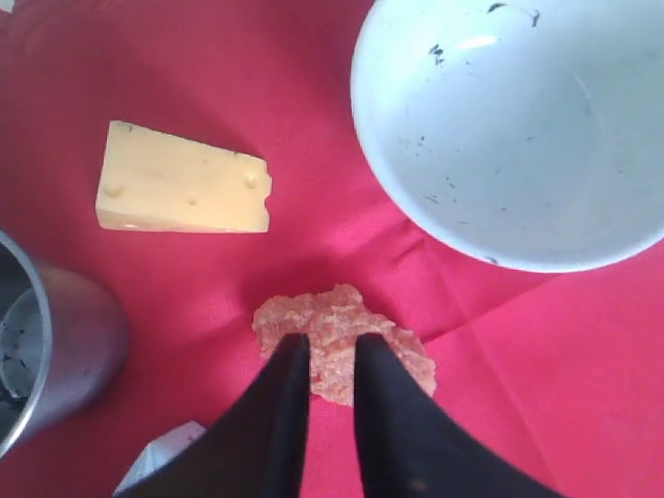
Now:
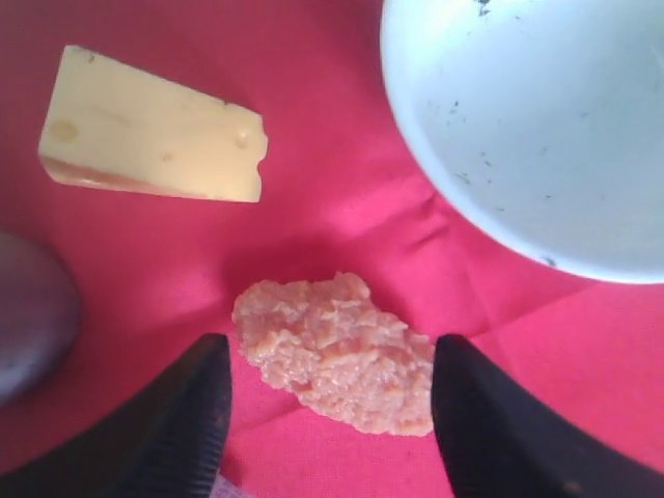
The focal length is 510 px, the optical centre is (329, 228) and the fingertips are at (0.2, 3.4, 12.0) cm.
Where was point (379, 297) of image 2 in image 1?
[370, 302]
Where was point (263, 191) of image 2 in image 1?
[270, 222]
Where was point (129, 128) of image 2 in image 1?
[162, 181]
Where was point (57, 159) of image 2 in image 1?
[110, 210]
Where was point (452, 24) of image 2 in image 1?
[414, 74]
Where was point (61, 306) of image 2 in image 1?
[116, 328]
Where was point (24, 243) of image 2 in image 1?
[85, 279]
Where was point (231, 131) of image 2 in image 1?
[242, 175]
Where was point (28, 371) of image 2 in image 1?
[96, 381]
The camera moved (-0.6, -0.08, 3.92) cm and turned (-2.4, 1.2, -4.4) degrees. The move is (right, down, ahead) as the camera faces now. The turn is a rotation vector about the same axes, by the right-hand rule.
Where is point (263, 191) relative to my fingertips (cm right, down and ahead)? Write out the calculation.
Match in image 1: (270, 222)
Lens distortion: small
Without the rotation = (270, 222) rotated by (2.4, -1.2, 4.4) degrees = (261, 196)
Parallax in y = 196 - 191 = 5 px, too small to triangulate
Depth ≈ 18.3 cm
Right of the camera = (x - centre x) × depth / focal length = (263 - 329) × 18.3 / 510 = -2.4 cm
Down from the camera = (y - centre y) × depth / focal length = (191 - 228) × 18.3 / 510 = -1.3 cm
From the fingertips = (right, down, depth) - fingertips = (-2.4, -1.3, 18.3) - (0.2, 3.4, 12.0) = (-2.6, -4.7, 6.3) cm
Between the fingers? no
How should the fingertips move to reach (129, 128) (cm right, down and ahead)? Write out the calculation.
Match in image 1: (162, 181)
Lens distortion: small
Without the rotation = (162, 181) rotated by (2.4, -1.2, 4.4) degrees = (154, 146)
Parallax in x = 154 - 129 = 25 px
Pixels from centre = 154 - 329 = -175 px
Depth = (focal length × move right - pixels from centre × move ahead) / parallax = (510 × (-0.6) - (-175) × 3.92) / 25 = (-306 - (-686)) / 25 = 380 / 25 = 15.2 cm
Right of the camera = (x - centre x) × depth / focal length = (129 - 329) × 15.2 / 510 = -6.0 cm
Down from the camera = (y - centre y) × depth / focal length = (128 - 228) × 15.2 / 510 = -3.0 cm
From the fingertips = (right, down, depth) - fingertips = (-6.0, -3.0, 15.2) - (0.2, 3.4, 12.0) = (-6.2, -6.4, 3.2) cm
Between the fingers? no
